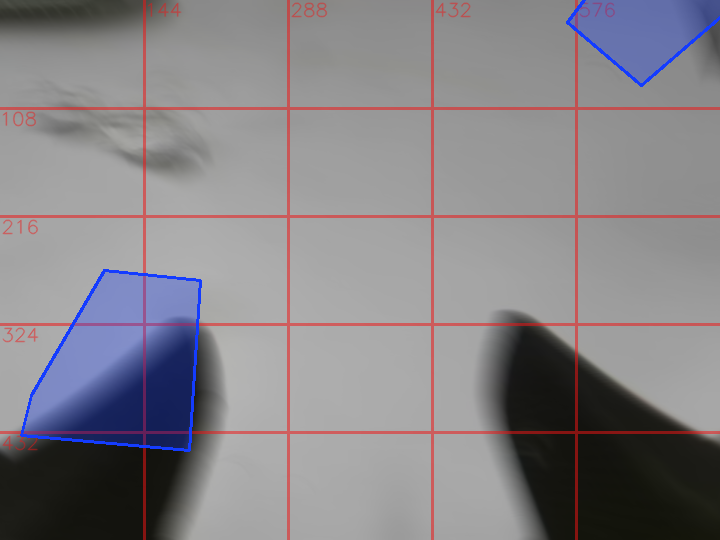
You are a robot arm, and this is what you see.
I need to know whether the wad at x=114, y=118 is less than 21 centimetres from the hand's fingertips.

no

